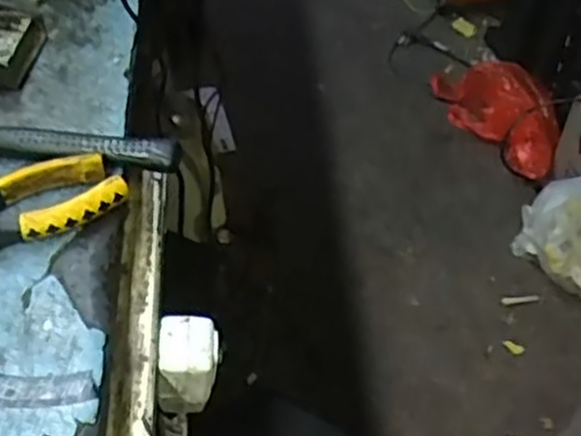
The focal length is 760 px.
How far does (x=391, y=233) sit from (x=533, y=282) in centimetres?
28.4

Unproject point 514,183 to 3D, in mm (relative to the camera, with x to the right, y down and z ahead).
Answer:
(452, -70, 1535)

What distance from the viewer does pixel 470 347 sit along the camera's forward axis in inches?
52.85

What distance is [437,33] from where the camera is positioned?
77.72 inches

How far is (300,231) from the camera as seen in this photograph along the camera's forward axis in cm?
147.8

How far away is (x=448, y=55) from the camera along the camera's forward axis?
197.4 centimetres

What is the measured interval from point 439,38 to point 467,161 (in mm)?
530

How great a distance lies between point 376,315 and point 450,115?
0.599 meters

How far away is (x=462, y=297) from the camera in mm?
1412

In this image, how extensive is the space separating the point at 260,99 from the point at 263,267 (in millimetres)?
449

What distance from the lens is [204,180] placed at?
4.319 feet

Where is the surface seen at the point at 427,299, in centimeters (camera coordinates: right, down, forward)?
(25.2, 14.9, 139.7)

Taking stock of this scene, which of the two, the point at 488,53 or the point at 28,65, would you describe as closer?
the point at 28,65

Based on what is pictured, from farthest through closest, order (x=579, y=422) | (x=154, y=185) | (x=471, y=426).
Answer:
(x=471, y=426), (x=154, y=185), (x=579, y=422)

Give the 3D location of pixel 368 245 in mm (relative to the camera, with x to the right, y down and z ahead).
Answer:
(154, 53, 1496)

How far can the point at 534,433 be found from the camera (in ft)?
4.069

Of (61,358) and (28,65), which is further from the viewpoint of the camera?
(28,65)

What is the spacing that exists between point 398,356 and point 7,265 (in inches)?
39.06

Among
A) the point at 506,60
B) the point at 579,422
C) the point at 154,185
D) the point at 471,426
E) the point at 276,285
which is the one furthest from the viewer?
the point at 506,60

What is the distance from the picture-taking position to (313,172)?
1.575m

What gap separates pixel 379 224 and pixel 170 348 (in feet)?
3.634

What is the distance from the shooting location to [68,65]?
0.549 metres

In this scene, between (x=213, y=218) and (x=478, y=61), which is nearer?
(x=213, y=218)
